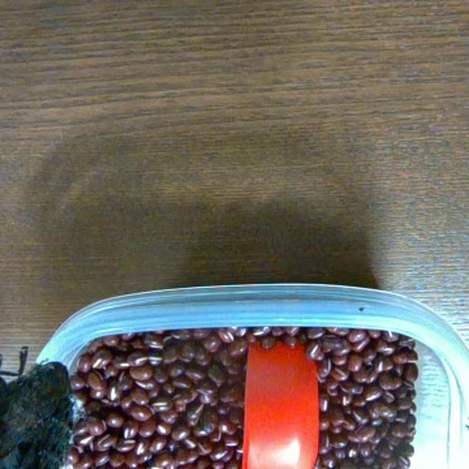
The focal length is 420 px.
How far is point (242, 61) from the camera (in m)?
0.194
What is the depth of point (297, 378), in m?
0.165
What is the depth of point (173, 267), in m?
0.215
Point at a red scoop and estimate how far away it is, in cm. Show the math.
Pixel: (282, 379)
Opposite edges: (246, 405), (319, 408)
Size in the image = √((319 − 246)² + (408 − 405)²) = 73 px
Actual size ≈ 2.9 cm
Depth = focal length × actual size ÷ size in the image = 420 × 2.9 ÷ 73 = 16.7 cm
